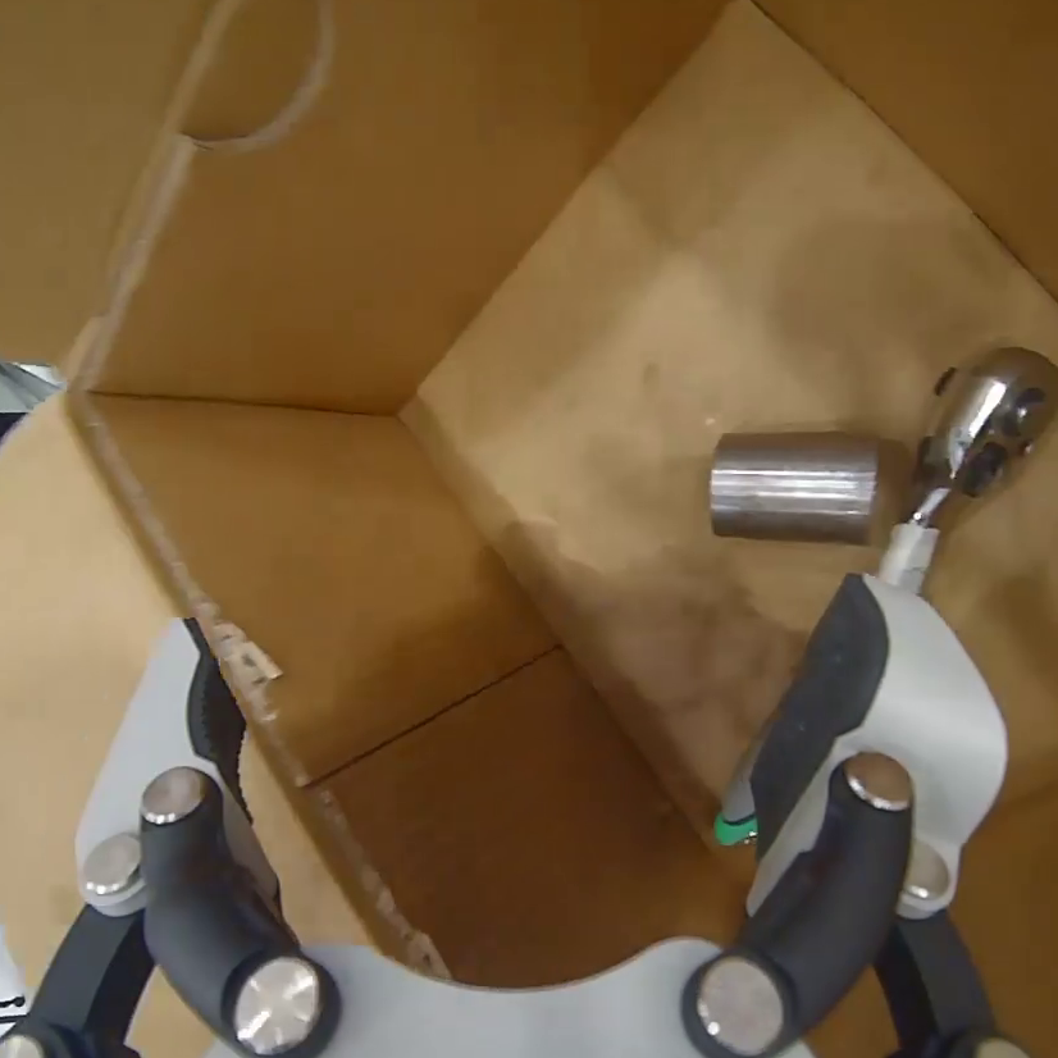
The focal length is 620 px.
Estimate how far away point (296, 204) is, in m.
0.180
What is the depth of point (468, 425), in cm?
30.0
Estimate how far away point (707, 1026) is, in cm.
5.3
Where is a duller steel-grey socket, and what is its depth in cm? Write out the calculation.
Location: (798, 483)
Endpoints: (710, 480), (904, 491)
Apparent size = sqrt((904 - 710)**2 + (491 - 480)**2) = 194 px
True size ~ 7.0 cm
Distance = focal length * true size / apparent size = 620 * 7.0 / 194 = 22.4 cm
